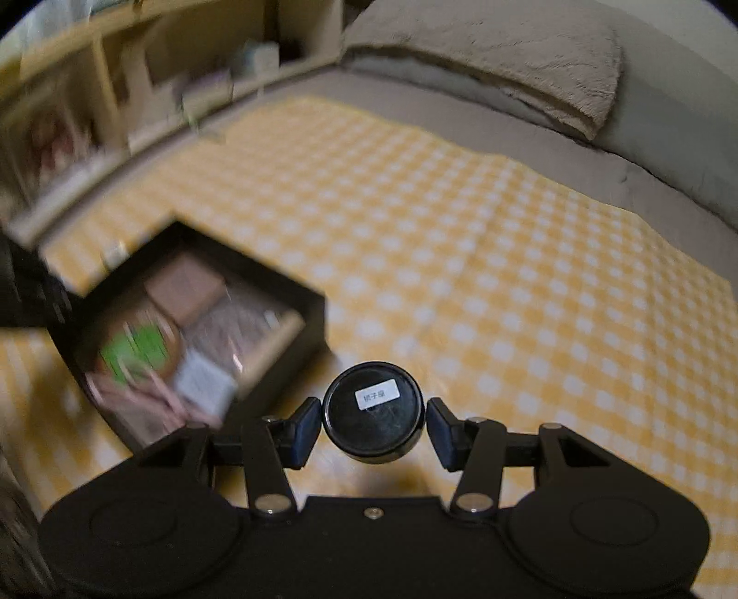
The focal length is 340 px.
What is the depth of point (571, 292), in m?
0.350
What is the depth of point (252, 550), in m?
0.043
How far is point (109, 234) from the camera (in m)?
0.354
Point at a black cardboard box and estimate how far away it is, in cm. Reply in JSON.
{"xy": [277, 286], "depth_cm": 27.5}
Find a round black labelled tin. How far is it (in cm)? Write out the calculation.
Position in the image: (372, 411)
Edges: (373, 361), (373, 464)
Span in pixels = 464 - 361 = 103 px
Real span ≈ 4.5 cm
Depth = focal length * real span / span in pixels = 340 * 4.5 / 103 = 14.9 cm
